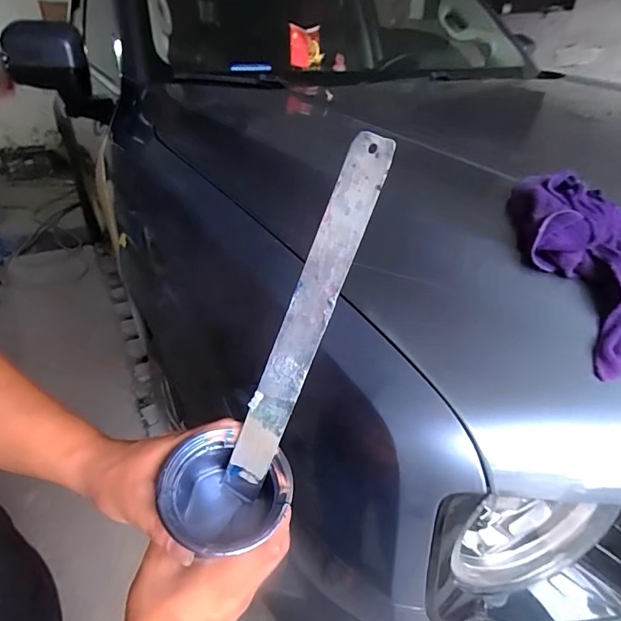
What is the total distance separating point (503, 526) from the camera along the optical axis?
1.484ft

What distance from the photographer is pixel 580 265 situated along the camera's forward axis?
1.376 ft

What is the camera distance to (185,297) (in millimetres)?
763

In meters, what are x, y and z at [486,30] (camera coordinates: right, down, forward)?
(0.749, -1.194, 1.856)

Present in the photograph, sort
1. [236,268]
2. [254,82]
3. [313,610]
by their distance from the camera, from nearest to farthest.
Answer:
[313,610] < [236,268] < [254,82]

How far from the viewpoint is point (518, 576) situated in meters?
0.50

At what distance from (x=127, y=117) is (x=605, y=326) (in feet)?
3.64

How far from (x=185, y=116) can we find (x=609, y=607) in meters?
1.03

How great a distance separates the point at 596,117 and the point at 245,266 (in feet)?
4.51

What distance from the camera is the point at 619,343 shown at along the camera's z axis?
383 mm

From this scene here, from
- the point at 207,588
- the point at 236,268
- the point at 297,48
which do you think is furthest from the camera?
the point at 297,48

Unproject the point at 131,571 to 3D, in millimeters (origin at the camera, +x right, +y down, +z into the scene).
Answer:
(-410, 599, 999)

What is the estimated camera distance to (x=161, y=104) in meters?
1.00

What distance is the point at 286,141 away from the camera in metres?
0.68

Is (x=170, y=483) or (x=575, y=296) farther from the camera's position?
(x=575, y=296)

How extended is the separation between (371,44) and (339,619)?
232.6 cm

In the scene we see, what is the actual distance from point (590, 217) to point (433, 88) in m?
1.07

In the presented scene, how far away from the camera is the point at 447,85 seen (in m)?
1.35

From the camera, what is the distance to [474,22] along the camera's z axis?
6.007 feet

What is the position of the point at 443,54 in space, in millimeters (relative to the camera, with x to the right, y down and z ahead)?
(538, -1034, 1760)

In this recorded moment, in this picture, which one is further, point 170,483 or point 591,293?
point 591,293

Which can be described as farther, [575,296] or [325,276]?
[575,296]

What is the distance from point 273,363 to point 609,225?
1.274 feet
